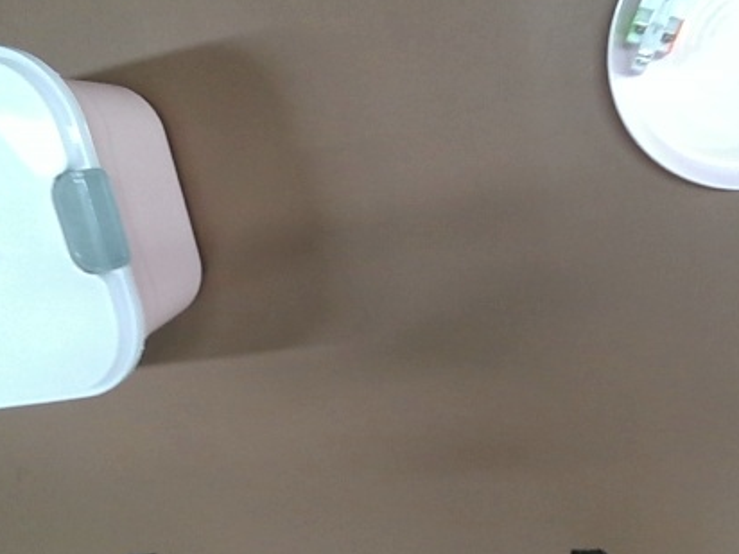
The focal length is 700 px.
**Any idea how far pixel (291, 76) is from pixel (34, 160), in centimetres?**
roughly 19.7 cm

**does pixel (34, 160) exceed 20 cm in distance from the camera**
yes

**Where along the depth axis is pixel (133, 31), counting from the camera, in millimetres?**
roughly 581 mm

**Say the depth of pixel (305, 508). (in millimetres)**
roughly 648 mm

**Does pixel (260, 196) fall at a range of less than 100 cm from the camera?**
yes

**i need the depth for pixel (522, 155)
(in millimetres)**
roughly 513 mm

